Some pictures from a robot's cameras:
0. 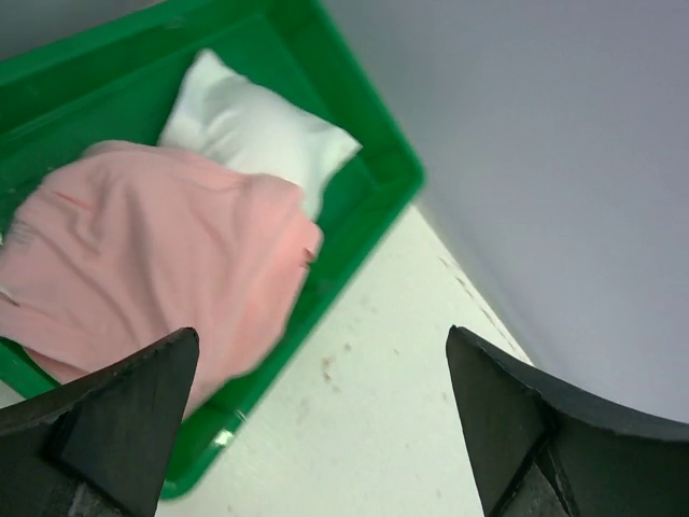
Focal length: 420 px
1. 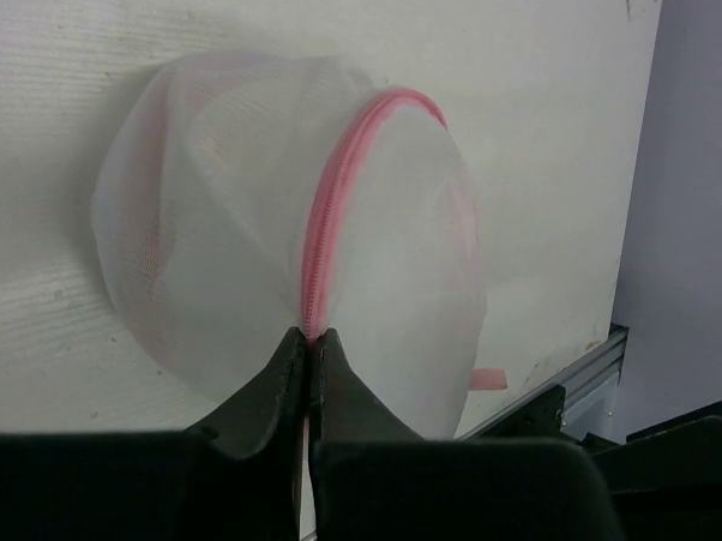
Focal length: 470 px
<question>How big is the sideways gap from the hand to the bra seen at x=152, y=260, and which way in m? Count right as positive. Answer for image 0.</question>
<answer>-0.109</answer>
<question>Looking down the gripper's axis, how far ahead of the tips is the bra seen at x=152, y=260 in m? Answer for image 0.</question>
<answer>0.086</answer>
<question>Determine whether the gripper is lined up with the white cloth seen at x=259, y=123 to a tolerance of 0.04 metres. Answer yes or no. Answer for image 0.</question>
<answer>No.</answer>
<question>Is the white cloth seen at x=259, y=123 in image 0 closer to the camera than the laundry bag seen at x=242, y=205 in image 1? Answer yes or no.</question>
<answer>No.</answer>
